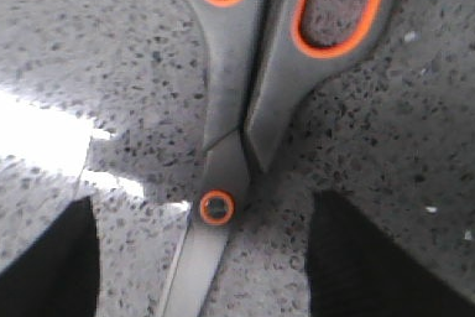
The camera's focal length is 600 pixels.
How far forward until the jaws are level with the scissors seen at x=262, y=66, in millimetres? ~80 millimetres
How far sideways must you move the gripper to be aligned with the scissors seen at x=262, y=66, in millimetres? 18 millimetres right
In the wrist camera's image, what's the vertical gap between the scissors seen at x=262, y=66 and the gripper's pointing direction, in millimetres? 8 millimetres up
